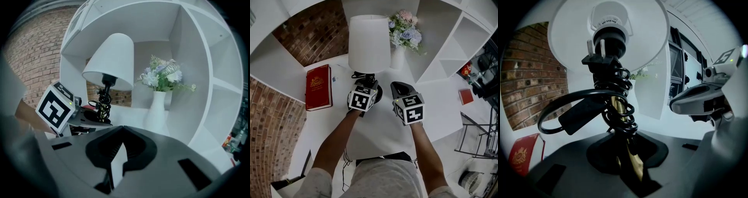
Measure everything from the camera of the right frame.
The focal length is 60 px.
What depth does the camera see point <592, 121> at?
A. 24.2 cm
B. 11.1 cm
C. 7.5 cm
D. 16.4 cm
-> A
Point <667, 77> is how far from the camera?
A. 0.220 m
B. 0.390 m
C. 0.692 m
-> A
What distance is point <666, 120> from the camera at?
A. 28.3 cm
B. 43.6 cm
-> A
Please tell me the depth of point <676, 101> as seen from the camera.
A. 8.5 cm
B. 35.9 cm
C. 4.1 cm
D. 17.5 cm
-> A
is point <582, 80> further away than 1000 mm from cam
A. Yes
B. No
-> B
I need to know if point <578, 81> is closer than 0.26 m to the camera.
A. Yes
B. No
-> B
